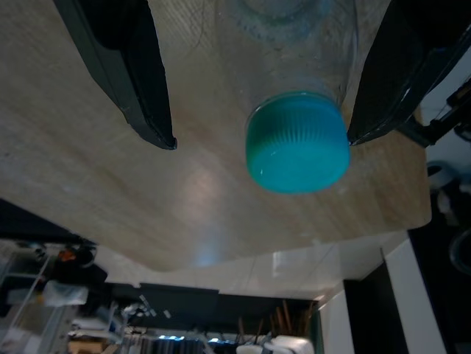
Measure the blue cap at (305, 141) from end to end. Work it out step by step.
Real size ≈ 3.0 cm
Edges: (246, 147), (346, 138)
Size in pixels = √((346 - 246)² + (147 - 138)²) = 100 px
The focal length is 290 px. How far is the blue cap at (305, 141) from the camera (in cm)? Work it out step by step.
Depth = focal length × real size / size in pixels = 290 × 3.0 / 100 = 8.7 cm
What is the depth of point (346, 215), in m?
0.51
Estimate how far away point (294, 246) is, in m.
0.64
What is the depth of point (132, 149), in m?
0.40
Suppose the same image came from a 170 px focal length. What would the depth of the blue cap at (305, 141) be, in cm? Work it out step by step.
Depth = focal length × real size / size in pixels = 170 × 3.0 / 100 = 5.1 cm
